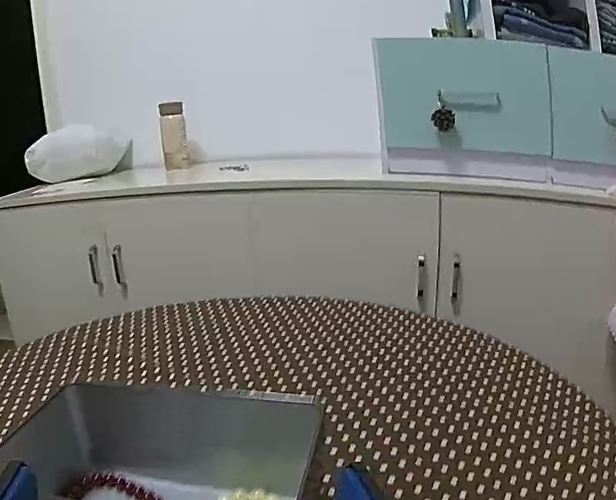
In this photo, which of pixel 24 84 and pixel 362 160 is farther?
pixel 24 84

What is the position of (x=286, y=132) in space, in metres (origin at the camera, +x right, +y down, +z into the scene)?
(-0.051, -0.339, 1.446)

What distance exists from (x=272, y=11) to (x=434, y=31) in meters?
0.475

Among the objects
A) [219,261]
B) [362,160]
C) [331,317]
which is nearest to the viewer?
[331,317]

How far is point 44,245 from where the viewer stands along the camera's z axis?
1.173m

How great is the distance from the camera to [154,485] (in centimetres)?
25.6

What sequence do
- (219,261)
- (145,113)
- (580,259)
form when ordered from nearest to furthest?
(580,259) < (219,261) < (145,113)

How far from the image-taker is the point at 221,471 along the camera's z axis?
0.256m

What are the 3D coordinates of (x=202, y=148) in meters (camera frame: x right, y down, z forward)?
(-0.309, -0.314, 1.515)

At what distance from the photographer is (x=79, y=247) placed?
1154 millimetres

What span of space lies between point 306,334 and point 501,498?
249 mm

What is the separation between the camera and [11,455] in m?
0.193

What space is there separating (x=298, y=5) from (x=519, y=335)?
1.022 metres

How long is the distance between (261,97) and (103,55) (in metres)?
0.558

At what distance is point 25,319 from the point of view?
49.39 inches

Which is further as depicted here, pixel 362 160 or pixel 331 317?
pixel 362 160

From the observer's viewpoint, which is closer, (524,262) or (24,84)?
(524,262)

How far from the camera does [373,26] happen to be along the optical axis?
4.320 feet

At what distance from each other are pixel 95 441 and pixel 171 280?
2.914ft

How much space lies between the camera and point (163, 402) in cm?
24.7

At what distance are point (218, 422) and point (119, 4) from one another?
157.9 centimetres

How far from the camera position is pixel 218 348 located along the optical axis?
43.7 centimetres

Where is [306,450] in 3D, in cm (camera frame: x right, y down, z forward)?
(0.2, 9.7, 23.7)
